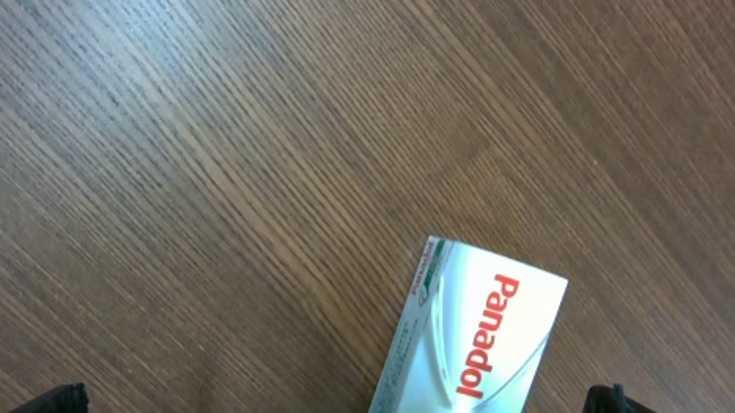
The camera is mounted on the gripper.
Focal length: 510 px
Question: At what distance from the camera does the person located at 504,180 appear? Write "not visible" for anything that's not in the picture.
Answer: not visible

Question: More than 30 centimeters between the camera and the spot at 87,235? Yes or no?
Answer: no

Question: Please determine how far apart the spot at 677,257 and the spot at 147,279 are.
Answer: 23.0 centimeters

